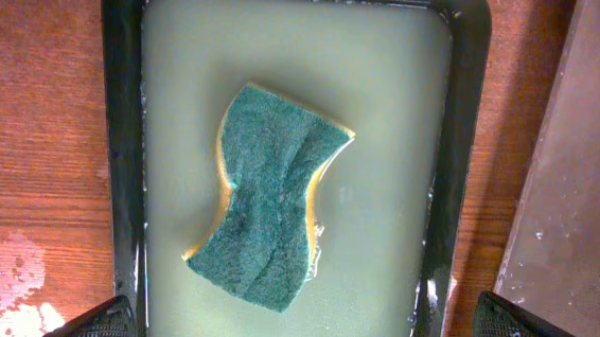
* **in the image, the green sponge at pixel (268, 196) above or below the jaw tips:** above
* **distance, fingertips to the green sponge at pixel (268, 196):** 10.5 cm
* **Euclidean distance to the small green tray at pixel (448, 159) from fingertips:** 14.6 cm
